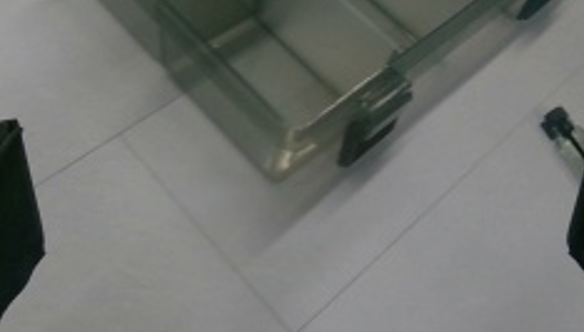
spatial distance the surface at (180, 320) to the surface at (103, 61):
104 millimeters
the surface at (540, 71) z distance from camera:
241 millimeters
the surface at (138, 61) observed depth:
209 millimeters
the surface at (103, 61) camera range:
206 millimeters
